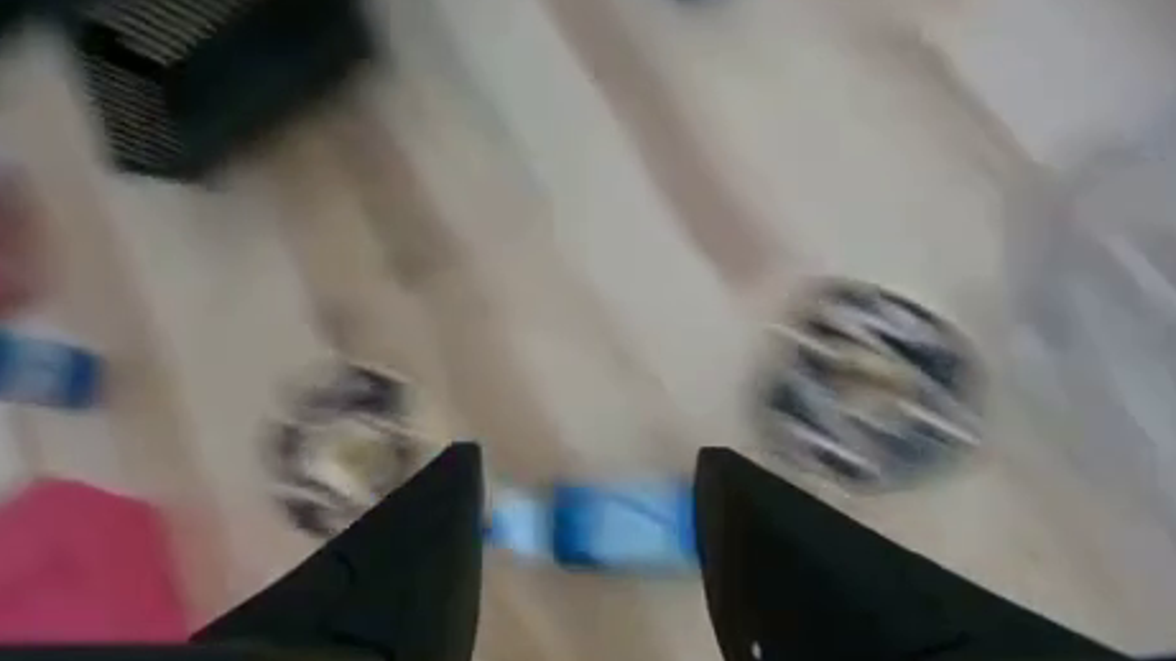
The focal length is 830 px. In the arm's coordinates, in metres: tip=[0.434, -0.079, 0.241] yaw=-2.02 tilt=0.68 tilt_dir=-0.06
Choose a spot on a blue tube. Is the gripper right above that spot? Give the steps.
Blue tube: pixel (590, 521)
Where the gripper would land: (721, 535)
Gap right in the image ~ -0.048 m
Gap up in the image ~ 0.006 m
Image right, in the arm's axes = (cos(yaw), sin(yaw)) = (cos(-2.02), sin(-2.02)) = (-0.434, -0.901)
Image up, in the arm's axes = (-sin(yaw), cos(yaw)) = (0.901, -0.434)
Move = gap right * image right + gap up * image up = -0.048 * (-0.434, -0.901) + 0.006 * (0.901, -0.434) = (0.026, 0.041) m
Goal = tip + move = (0.434, -0.079) + (0.026, 0.041) = (0.460, -0.038) m
Distance to move = sqrt(0.026**2 + 0.041**2) = 0.049 m
Lined up (within 0.02 m)? 0.049 >= 0.02, so no
